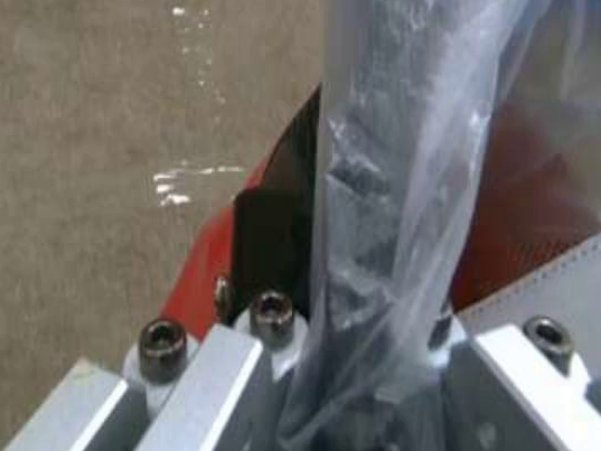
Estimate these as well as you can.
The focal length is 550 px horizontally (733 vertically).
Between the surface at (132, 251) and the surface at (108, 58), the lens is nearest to the surface at (132, 251).
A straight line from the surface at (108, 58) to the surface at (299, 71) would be 22.4 centimetres long.
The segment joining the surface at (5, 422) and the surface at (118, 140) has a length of 22.8 centimetres.
